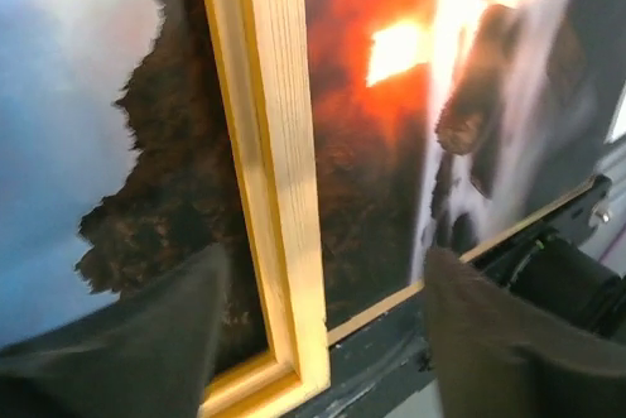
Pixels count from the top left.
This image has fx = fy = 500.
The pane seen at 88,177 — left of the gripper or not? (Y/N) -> Y
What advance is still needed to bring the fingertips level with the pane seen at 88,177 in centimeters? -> About 1.8 centimeters, forward only.
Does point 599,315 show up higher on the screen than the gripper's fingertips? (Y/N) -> N.
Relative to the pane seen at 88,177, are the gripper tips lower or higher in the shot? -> The gripper tips are lower in the shot.
